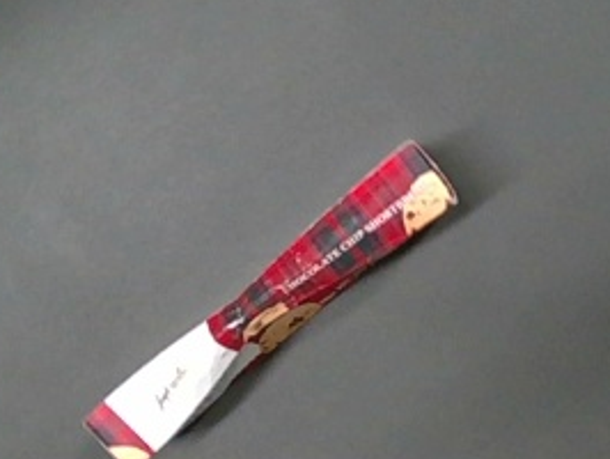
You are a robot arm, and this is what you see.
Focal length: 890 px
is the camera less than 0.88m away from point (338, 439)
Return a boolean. True
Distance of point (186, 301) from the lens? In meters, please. Approximately 0.553m.
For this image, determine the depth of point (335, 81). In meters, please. Approximately 0.540m.
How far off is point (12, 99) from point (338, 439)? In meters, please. Approximately 0.285m.
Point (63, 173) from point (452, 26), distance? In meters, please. Approximately 0.247m.
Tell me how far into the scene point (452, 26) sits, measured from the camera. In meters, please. Approximately 0.533m.
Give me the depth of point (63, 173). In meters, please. Approximately 0.553m.
